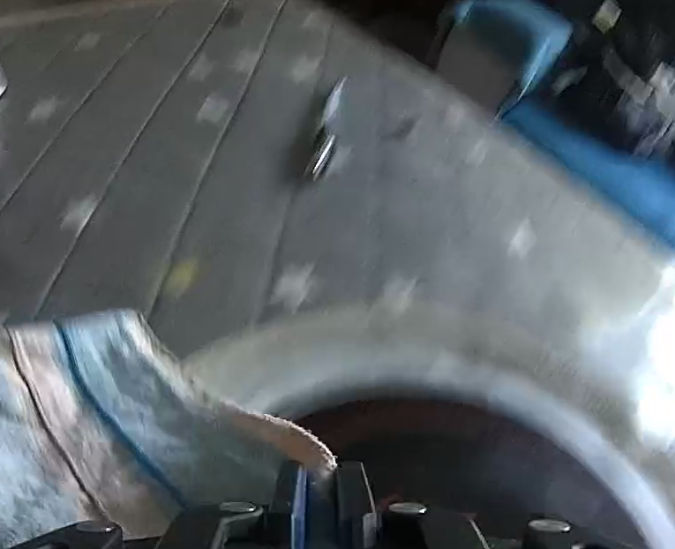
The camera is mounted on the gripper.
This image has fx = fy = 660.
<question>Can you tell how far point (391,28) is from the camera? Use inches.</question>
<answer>Maybe 101.2 in.</answer>
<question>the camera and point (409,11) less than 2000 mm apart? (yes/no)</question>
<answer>no</answer>
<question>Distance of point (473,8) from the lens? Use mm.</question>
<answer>Approximately 1359 mm.</answer>
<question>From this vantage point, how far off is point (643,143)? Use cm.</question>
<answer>Somewhere near 138.0 cm.</answer>
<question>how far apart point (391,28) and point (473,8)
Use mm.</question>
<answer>It's about 1286 mm.</answer>
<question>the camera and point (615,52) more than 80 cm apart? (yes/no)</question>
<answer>yes</answer>
